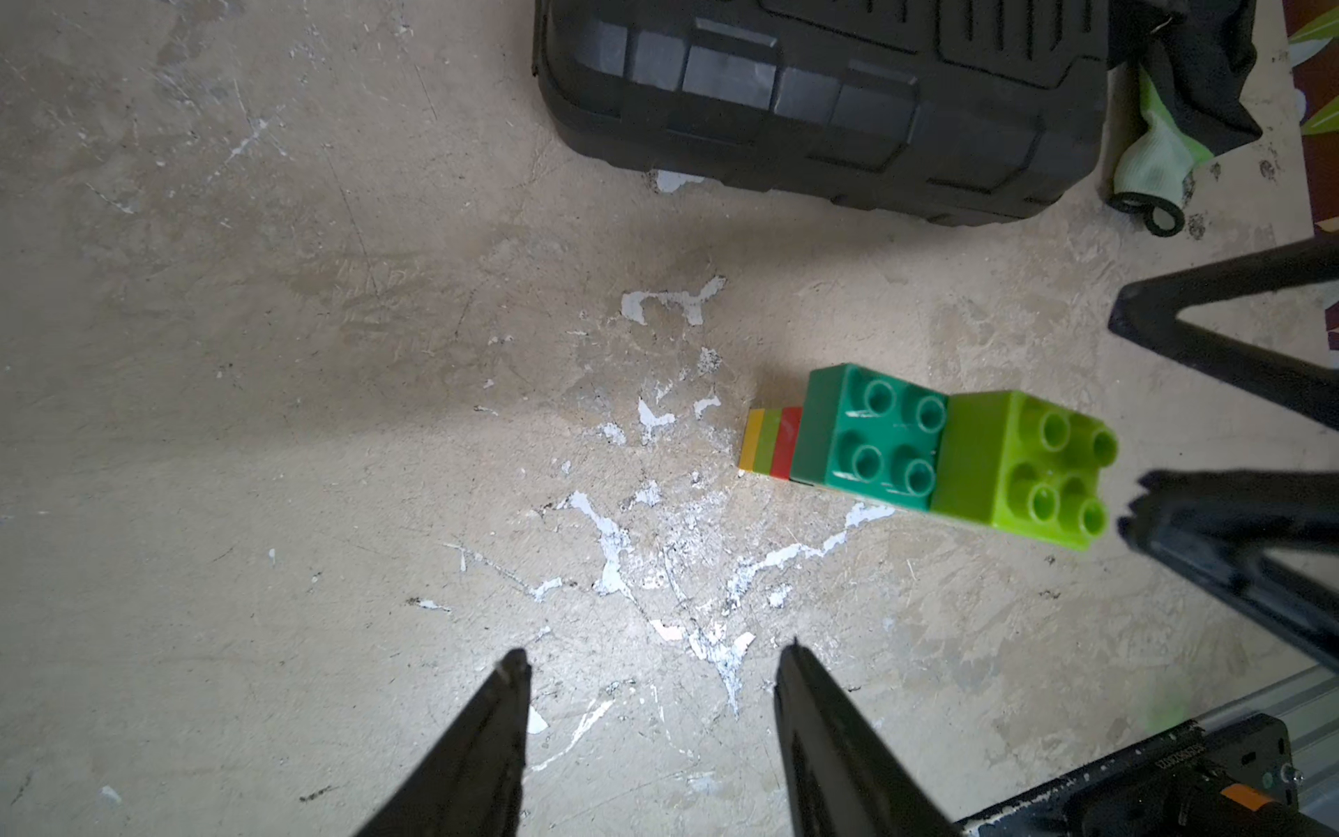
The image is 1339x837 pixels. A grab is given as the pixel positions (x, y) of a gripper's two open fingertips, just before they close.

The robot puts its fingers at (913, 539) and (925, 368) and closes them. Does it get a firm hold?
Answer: Yes

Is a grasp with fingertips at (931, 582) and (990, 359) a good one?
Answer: Yes

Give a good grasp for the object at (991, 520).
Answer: [[895, 550], [930, 354]]

